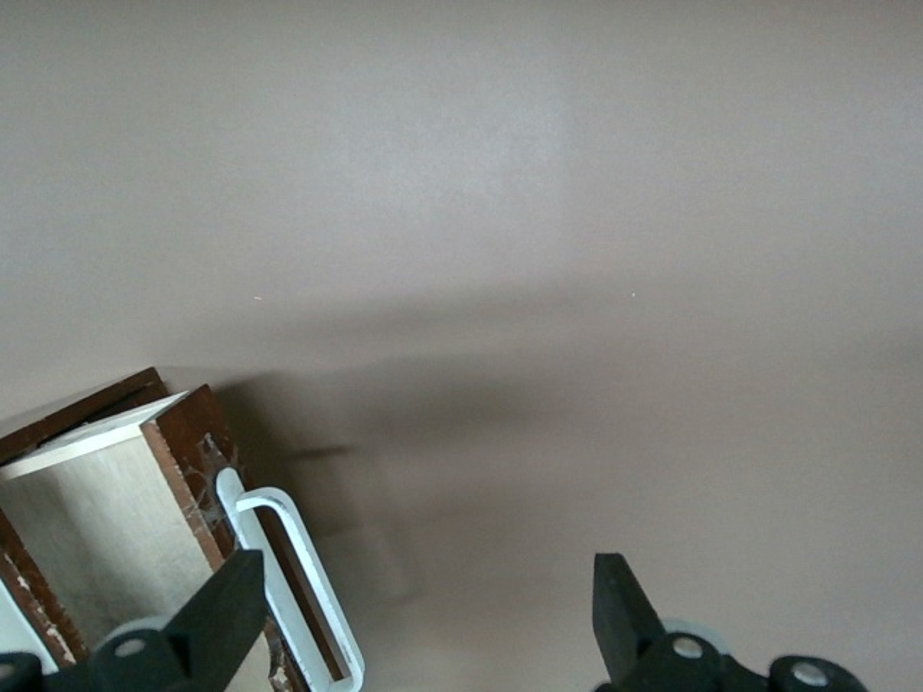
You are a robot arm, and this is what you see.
Prompt: For the white handle, what's the left/right correction for the gripper?
A: left by 14 centimeters B: right by 14 centimeters
Response: A

Prompt: how far forward must the claw go to be level with the white handle
A: 19 centimeters B: 11 centimeters
Response: A

